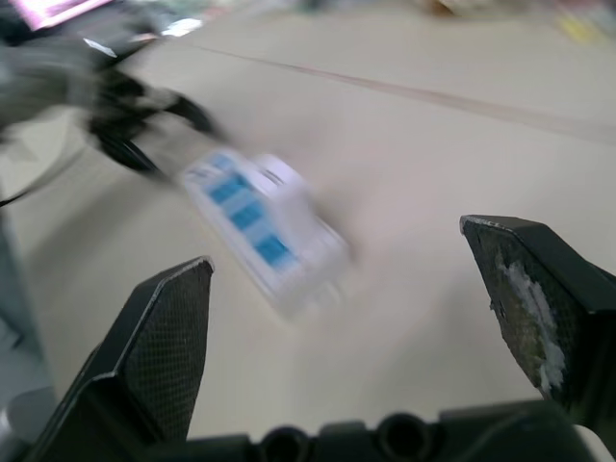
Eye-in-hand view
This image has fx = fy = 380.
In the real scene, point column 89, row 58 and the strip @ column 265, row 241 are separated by 219mm, point to point.
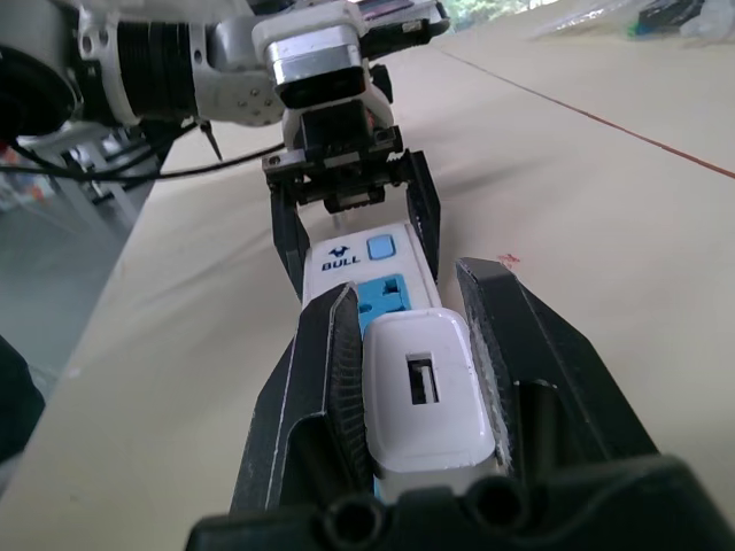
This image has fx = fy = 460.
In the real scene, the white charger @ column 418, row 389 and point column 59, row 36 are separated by 273mm, point to point.
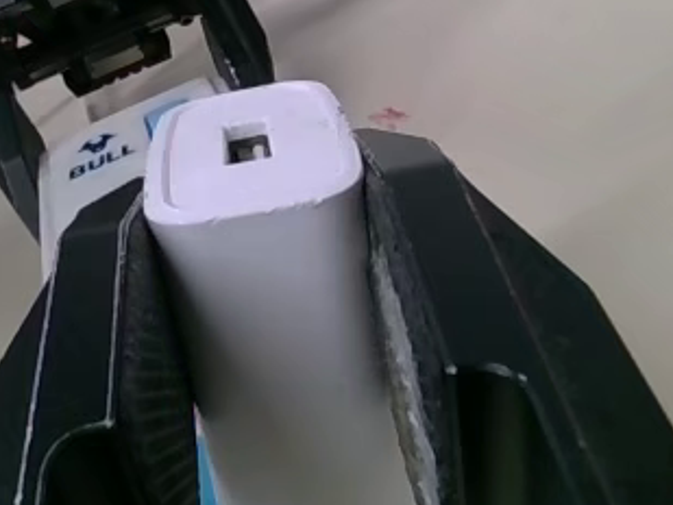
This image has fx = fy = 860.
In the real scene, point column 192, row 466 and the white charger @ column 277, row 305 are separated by 17mm, point to point.
